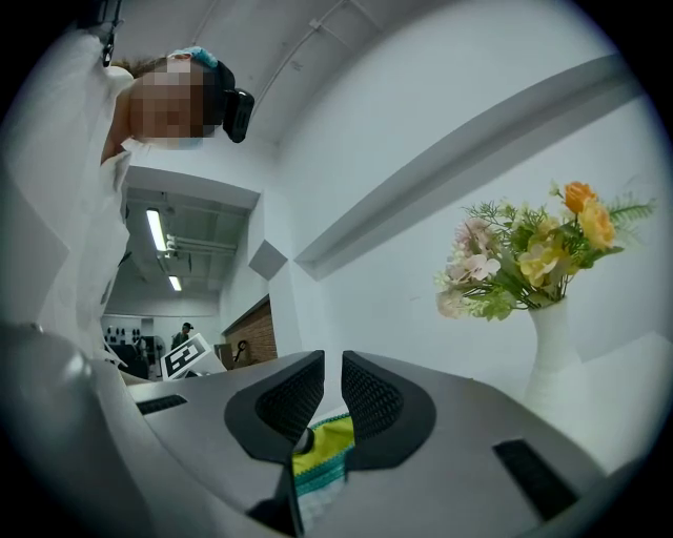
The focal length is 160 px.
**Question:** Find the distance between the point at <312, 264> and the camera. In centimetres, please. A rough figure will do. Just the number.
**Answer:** 103

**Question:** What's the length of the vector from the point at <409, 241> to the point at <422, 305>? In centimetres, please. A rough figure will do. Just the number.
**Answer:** 26

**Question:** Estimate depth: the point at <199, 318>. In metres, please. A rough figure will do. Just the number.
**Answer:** 3.45

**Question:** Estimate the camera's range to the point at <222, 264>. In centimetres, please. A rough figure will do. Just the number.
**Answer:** 306

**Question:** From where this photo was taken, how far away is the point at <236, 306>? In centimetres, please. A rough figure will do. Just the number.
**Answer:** 223

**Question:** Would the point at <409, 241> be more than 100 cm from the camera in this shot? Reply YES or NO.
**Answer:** NO.

